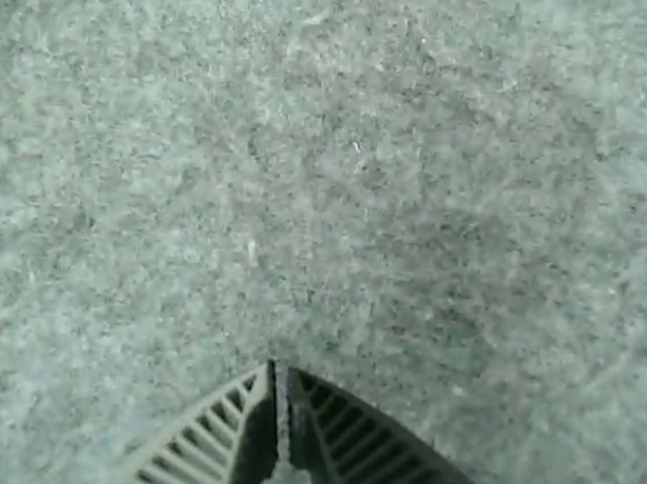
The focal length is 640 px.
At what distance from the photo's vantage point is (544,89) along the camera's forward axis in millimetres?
183

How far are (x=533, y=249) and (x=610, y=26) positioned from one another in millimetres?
76

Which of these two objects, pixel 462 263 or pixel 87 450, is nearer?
pixel 87 450

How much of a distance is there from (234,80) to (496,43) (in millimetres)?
75

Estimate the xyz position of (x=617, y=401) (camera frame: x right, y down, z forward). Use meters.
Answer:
(0.072, 0.039, 0.157)

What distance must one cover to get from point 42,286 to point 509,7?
14.8cm

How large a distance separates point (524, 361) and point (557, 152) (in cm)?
5.9

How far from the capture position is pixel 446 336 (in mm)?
158

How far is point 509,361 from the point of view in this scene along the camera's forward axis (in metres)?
0.158

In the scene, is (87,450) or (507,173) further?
(507,173)

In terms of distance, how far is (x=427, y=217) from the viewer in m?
0.167

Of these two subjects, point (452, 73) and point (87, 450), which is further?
point (452, 73)

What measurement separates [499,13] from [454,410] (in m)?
0.114

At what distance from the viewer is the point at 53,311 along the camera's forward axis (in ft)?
0.493

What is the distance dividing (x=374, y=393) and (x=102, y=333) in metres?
0.066

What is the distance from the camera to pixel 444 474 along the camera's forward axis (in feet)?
0.310

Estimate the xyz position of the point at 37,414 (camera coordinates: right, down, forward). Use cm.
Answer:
(-6.4, 3.9, 14.3)

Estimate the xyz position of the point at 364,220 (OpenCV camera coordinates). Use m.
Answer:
(0.011, -0.005, 0.165)

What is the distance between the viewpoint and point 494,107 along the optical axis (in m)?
0.180

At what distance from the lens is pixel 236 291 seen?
6.15 inches

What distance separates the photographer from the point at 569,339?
16.1 cm
